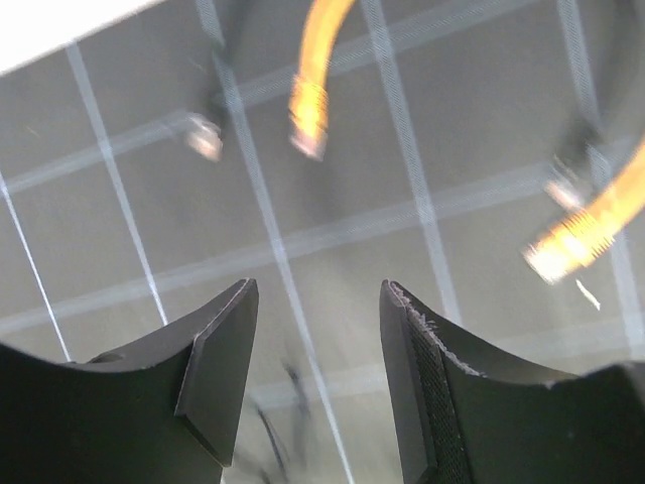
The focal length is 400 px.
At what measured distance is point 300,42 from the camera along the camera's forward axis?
249mm

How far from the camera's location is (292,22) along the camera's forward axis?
248 millimetres

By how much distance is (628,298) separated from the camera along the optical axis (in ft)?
0.788

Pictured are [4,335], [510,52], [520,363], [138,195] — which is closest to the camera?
[520,363]

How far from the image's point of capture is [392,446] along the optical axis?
0.290 meters

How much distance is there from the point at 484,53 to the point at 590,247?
0.437 ft

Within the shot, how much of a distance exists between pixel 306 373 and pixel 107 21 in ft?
0.945

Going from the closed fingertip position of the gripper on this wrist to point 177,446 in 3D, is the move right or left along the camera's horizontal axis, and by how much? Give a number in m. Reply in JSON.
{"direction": "left", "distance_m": 0.024}

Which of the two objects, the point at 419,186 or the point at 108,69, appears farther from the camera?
the point at 108,69

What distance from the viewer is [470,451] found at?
0.206 ft

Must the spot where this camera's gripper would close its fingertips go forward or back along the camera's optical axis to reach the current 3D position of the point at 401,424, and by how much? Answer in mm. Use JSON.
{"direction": "back", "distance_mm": 36}

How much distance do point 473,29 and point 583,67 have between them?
6.5 centimetres

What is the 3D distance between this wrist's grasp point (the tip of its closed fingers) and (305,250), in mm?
127

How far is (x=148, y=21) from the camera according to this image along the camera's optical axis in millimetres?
267

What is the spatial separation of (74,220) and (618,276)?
0.385m

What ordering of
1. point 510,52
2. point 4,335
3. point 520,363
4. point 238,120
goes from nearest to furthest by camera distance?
point 520,363 → point 510,52 → point 238,120 → point 4,335

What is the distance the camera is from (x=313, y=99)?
25.4cm

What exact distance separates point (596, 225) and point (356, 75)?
0.173m

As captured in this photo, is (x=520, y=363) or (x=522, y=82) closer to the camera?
(x=520, y=363)

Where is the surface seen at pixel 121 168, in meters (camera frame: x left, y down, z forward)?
(0.151, -0.054, 0.292)

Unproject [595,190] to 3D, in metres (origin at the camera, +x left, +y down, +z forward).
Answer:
(-0.161, -0.031, 0.232)

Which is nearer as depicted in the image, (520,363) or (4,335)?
(520,363)

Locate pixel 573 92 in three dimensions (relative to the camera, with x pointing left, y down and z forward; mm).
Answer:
(-144, -86, 225)

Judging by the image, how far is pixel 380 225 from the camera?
262 millimetres

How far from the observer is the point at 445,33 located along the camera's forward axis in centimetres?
23.2

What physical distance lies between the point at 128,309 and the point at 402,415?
0.269m

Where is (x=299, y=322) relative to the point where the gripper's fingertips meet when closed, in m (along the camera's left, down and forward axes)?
(0.015, 0.040, 0.137)
